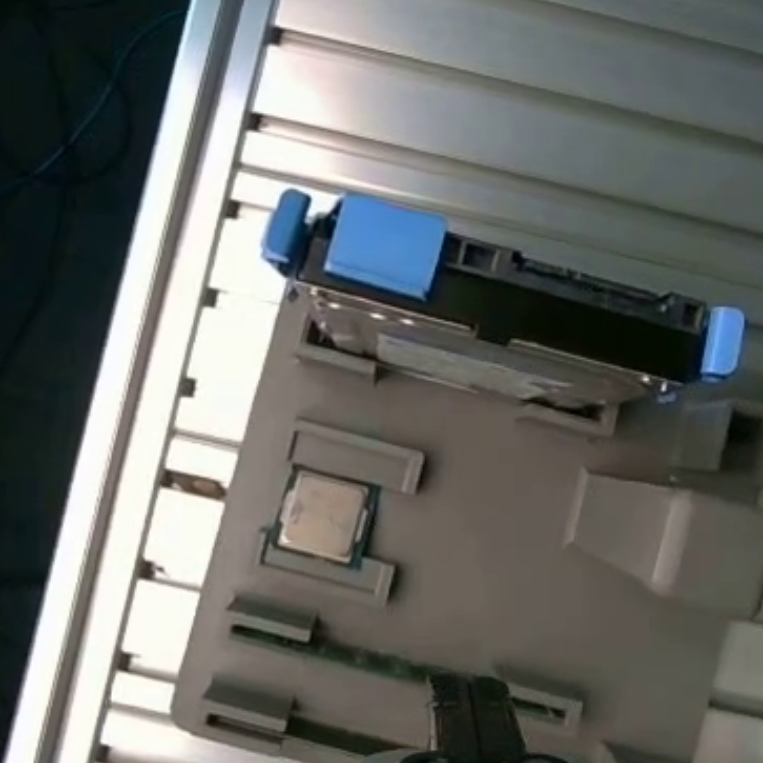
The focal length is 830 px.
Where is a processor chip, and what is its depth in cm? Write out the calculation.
Position in the image: (322, 518)
Edge pixels: (281, 506), (365, 527)
Span in the image = √((365 − 281)² + (527 − 506)²) = 87 px
Physical span ≈ 3.5 cm
Distance = focal length × physical span / span in the image = 830 × 3.5 / 87 = 33.4 cm
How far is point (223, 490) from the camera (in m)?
0.36
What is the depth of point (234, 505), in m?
0.35
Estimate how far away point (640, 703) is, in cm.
34.9
